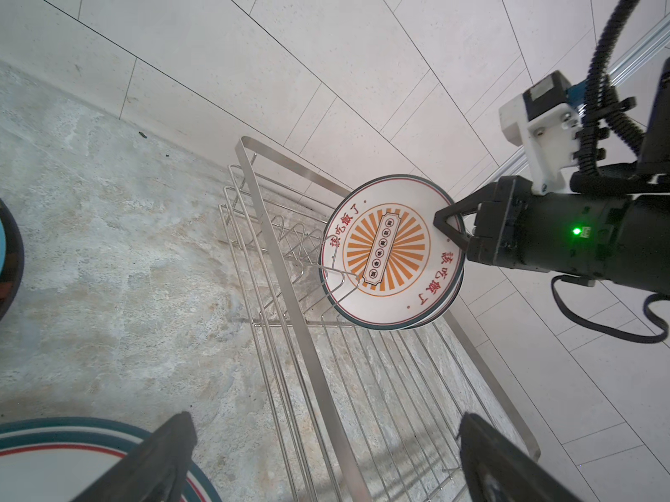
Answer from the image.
Question: Lateral offset direction of the held sunburst plate located at (385, 256) relative to the TCP: left or right?
Answer: right

Question: The flat plate located at (24, 469) within 0.1 meters of the fingers' ends?
Answer: no

Question: how far forward must the claw go to be level with the held sunburst plate located at (385, 256)
(Unit: meters) Roughly is fine.
Answer: 0.25

